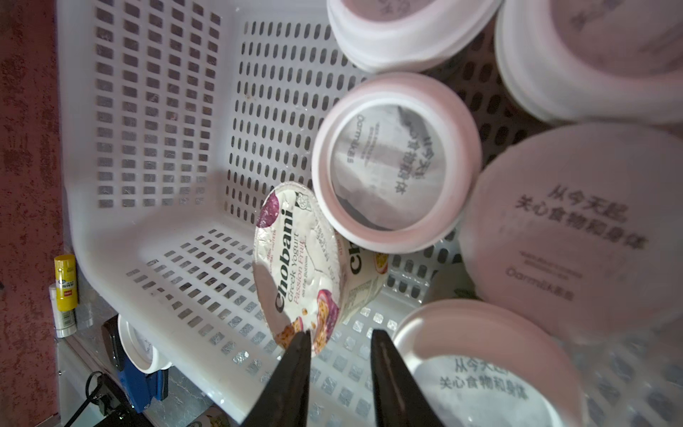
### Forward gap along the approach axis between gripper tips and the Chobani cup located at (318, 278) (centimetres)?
Estimated 3.5 centimetres.

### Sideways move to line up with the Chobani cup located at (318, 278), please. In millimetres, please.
10 millimetres left to line up with the Chobani cup located at (318, 278).

